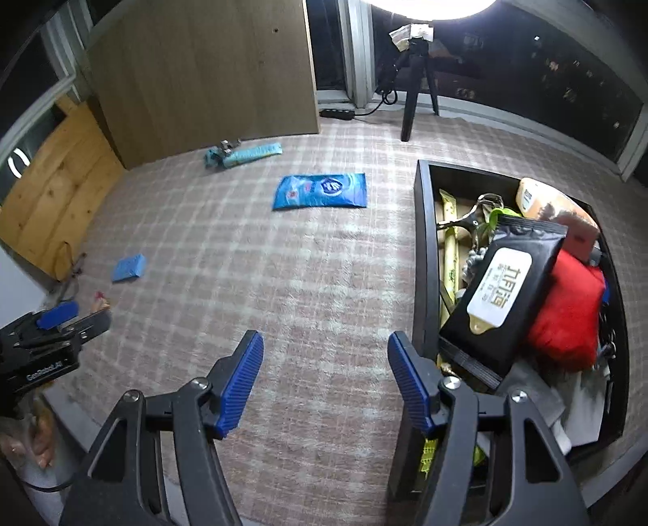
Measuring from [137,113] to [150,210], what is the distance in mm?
279

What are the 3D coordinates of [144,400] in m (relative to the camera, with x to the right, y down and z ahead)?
(-0.062, 0.045, 0.061)

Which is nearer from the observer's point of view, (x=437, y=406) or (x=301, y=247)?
(x=437, y=406)

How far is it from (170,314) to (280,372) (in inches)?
6.39

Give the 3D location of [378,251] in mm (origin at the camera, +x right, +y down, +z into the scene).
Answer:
(58, -21, 270)

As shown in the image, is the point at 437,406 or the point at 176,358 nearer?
the point at 437,406

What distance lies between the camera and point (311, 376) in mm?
217

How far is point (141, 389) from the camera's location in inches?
8.69

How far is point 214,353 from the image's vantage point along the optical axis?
237 mm

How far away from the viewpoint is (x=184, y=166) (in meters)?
0.42

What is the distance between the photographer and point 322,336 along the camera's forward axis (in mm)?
234

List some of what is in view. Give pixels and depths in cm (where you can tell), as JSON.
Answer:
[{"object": "black tripod", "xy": [417, 89], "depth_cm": 30.3}, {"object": "light knotty pine board", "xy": [53, 194]}, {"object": "black power strip", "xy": [335, 113], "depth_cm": 40.8}, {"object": "pale pink-and-beige checked woven rug", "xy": [316, 291], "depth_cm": 25.6}, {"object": "tray", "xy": [425, 251], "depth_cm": 21.3}, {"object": "plain brown wooden cabinet panel", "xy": [202, 77], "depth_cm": 31.7}]

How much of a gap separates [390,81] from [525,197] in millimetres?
366

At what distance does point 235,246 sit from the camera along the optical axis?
298 millimetres

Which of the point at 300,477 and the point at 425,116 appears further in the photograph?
the point at 425,116

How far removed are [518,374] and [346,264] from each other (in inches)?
7.92

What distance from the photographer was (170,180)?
1.322 ft

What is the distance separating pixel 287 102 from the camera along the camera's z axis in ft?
1.17
